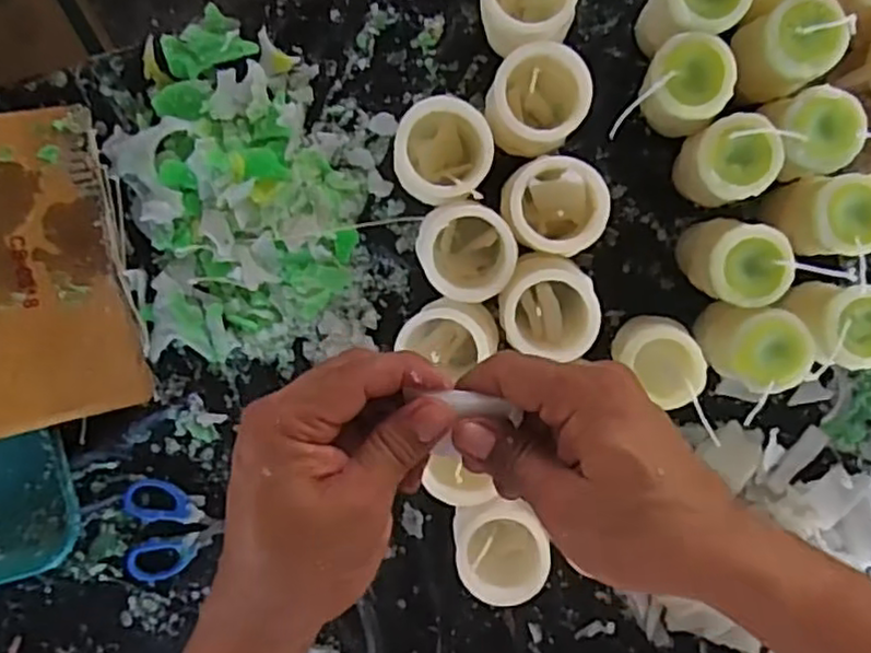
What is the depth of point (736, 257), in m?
0.455
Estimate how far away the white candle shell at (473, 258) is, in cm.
50.2
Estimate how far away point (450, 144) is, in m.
0.459
